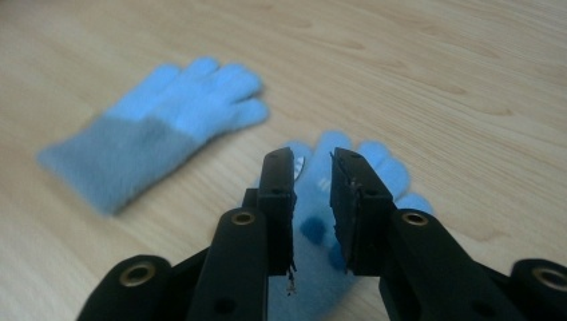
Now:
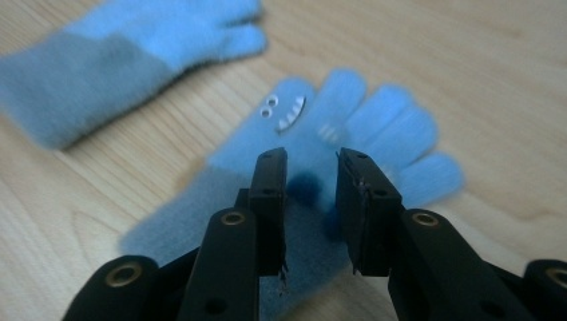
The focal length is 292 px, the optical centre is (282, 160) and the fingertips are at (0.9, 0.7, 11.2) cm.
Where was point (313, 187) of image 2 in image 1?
[320, 229]
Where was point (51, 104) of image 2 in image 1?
[106, 178]
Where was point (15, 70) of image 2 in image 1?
[73, 151]
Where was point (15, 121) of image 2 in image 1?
[80, 194]
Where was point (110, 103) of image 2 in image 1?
[151, 173]
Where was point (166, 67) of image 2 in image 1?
[192, 139]
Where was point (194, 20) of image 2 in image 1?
[211, 98]
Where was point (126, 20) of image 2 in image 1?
[157, 104]
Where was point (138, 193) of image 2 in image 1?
[178, 245]
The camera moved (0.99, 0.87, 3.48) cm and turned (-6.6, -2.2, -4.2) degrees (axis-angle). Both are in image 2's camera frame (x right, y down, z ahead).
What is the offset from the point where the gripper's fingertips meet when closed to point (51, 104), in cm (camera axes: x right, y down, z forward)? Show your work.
Same point in image 1: (106, 178)
Lens distortion: small
Corrected for the turn = (106, 178) rotated by (6.6, 2.2, 4.2) degrees = (121, 132)
Parallax in x = 121 - 51 = 70 px
Pixels from centre = 121 - 282 = -161 px
Depth = (focal length · move right - pixels from centre · move ahead) / parallax = (292 · 0.99 - (-161) · 3.48) / 70 = (289.08 - (-560.28)) / 70 = 849.36 / 70 = 12.1 cm
Right of the camera = (x - centre x) · depth / focal length = (51 - 282) · 12.1 / 292 = -9.6 cm
Down from the camera = (y - centre y) · depth / focal length = (104 - 160) · 12.1 / 292 = -2.3 cm
Offset = (right, down, depth) - fingertips = (-9.6, -2.3, 12.1) - (0.9, 0.7, 11.2) = (-10.5, -3.0, 0.9) cm
Between the fingers? no
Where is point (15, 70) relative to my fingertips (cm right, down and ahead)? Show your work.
Same point in image 1: (73, 151)
Lens distortion: small
Corrected for the turn = (73, 151) rotated by (6.6, 2.2, 4.2) degrees = (89, 103)
Parallax in x = 89 - 15 = 74 px
Pixels from centre = 89 - 282 = -193 px
Depth = (focal length · move right - pixels from centre · move ahead) / parallax = (292 · 0.99 - (-193) · 3.48) / 74 = (289.08 - (-671.64)) / 74 = 960.72 / 74 = 13.0 cm
Right of the camera = (x - centre x) · depth / focal length = (15 - 282) · 13.0 / 292 = -11.9 cm
Down from the camera = (y - centre y) · depth / focal length = (70 - 160) · 13.0 / 292 = -4.0 cm
Offset = (right, down, depth) - fingertips = (-11.9, -4.0, 13.0) - (0.9, 0.7, 11.2) = (-12.8, -4.7, 1.8) cm
Between the fingers? no
